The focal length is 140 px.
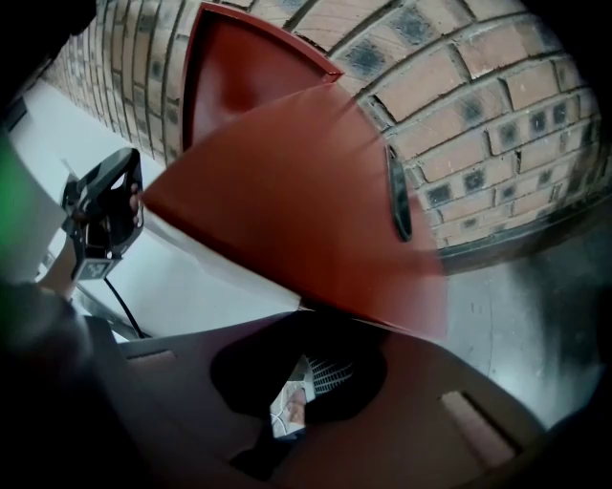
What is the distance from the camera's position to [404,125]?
0.449 ft

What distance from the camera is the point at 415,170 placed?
184 mm

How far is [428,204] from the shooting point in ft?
0.737

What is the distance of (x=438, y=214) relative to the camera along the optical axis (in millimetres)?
233

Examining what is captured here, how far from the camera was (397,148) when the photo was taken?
16.7 cm
